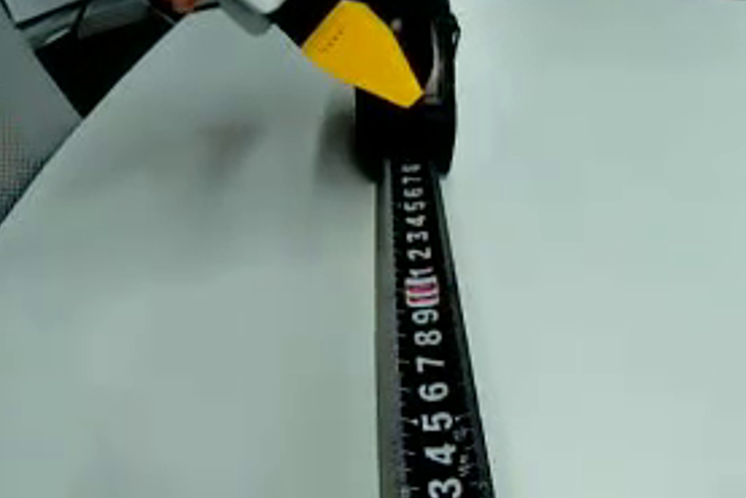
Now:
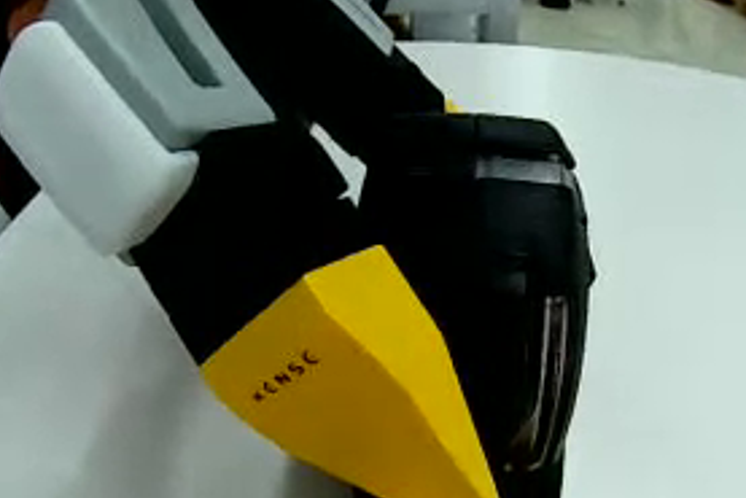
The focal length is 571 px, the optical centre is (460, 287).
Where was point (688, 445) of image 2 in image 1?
[547, 137]
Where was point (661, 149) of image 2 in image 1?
[544, 24]
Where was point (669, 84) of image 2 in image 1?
out of view
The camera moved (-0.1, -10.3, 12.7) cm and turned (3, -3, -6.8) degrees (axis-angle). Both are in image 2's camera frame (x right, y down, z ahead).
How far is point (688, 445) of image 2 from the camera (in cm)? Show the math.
In image 1: (547, 137)
Lens distortion: too large to triangulate
Depth by eye ≈ 15.9 cm
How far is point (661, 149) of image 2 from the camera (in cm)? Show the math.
In image 1: (544, 24)
Lens distortion: too large to triangulate
Depth by eye ≈ 31.7 cm
